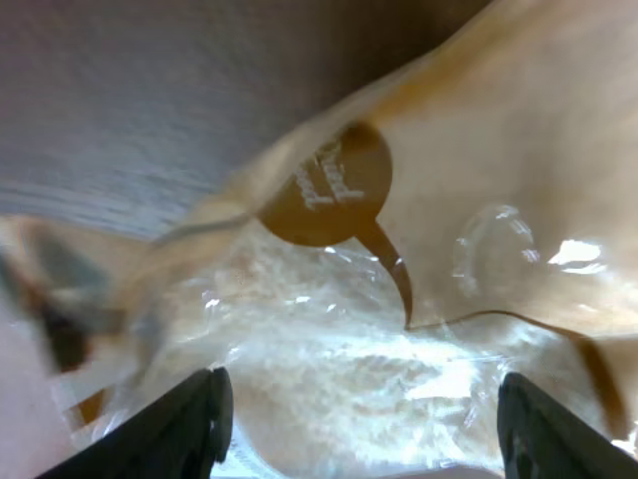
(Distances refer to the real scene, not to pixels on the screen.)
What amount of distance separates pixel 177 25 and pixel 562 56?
0.316 ft

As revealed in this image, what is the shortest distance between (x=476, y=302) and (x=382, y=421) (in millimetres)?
58

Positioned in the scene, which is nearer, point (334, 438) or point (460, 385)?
point (460, 385)

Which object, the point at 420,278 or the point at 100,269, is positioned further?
the point at 100,269

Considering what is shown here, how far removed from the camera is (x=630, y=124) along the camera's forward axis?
0.087 metres

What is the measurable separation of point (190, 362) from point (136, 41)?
0.114 m

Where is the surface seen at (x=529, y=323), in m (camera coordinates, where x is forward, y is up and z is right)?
(0.115, -0.023, 0.058)

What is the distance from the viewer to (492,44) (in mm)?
91

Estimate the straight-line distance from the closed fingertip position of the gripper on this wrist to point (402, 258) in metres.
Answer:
0.043

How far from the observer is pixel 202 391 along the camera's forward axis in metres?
0.088

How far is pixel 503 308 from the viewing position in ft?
0.380

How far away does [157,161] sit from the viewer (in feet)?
0.473

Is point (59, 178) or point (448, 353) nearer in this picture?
point (448, 353)

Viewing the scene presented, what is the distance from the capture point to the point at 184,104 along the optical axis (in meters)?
0.129

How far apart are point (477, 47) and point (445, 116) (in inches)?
0.65

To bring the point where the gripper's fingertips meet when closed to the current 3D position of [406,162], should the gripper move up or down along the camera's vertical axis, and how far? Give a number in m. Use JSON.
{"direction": "up", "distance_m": 0.054}

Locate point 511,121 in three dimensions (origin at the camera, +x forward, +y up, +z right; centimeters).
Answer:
(9.7, 2.7, 4.5)

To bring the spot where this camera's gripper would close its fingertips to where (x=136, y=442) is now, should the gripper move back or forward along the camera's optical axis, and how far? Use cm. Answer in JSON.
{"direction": "back", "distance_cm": 2.8}

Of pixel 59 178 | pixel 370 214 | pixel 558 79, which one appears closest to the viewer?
pixel 558 79

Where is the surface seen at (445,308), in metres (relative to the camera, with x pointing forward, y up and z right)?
(0.123, -0.020, 0.037)

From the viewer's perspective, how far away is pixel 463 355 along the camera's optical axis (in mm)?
126

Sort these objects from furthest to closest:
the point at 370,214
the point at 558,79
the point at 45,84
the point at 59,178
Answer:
the point at 59,178
the point at 45,84
the point at 370,214
the point at 558,79

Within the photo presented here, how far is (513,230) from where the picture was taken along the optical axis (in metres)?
0.108

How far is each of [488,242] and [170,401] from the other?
0.272ft

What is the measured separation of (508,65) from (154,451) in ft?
0.331

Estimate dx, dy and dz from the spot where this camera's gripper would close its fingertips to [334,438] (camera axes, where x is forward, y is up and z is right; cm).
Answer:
(6.2, -3.8, -0.2)

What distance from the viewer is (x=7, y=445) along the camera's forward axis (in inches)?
13.03
